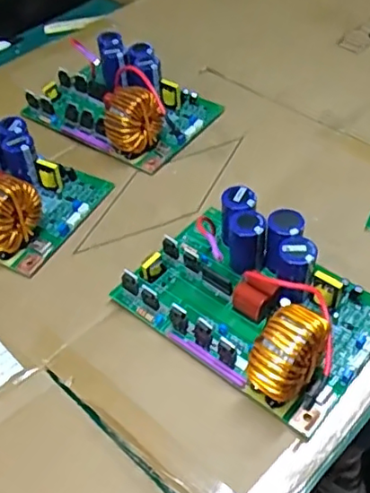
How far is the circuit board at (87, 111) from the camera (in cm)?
66.1
